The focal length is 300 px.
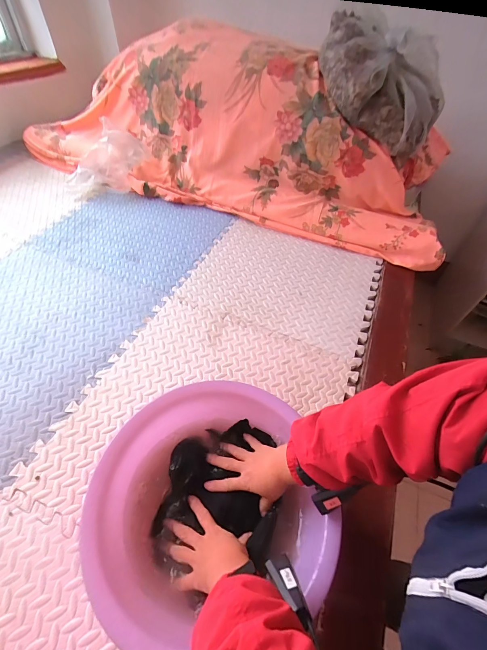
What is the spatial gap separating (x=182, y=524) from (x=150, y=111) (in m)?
1.43

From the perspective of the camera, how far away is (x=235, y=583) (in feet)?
1.04

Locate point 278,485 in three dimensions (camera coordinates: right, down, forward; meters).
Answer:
(0.057, 0.258, 0.480)

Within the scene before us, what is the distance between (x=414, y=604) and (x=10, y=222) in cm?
143.8

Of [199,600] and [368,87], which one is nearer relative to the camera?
[199,600]

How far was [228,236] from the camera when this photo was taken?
111.1 cm

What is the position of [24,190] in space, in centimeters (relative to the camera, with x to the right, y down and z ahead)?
(-91.2, -55.6, 124.0)

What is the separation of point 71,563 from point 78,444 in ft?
0.65

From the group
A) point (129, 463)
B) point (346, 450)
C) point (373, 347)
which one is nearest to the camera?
point (346, 450)

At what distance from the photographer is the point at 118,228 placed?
1.11 meters

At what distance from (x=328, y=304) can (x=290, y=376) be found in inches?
11.34

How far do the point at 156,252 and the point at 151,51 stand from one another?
823 millimetres

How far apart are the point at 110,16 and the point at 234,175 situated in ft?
4.54

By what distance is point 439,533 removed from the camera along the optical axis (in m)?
0.27

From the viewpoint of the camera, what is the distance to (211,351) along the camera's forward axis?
769 mm

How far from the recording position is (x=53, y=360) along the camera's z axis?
732mm

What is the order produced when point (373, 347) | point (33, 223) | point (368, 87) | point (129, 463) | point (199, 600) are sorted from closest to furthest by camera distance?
point (199, 600)
point (129, 463)
point (373, 347)
point (368, 87)
point (33, 223)

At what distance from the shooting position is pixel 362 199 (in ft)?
3.49

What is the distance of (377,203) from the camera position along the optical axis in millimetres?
1068

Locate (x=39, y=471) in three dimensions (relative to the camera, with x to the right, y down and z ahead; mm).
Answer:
(-392, 282, 574)

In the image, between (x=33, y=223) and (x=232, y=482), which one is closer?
(x=232, y=482)

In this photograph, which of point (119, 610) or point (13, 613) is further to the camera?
point (13, 613)

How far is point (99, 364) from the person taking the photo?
73.2cm
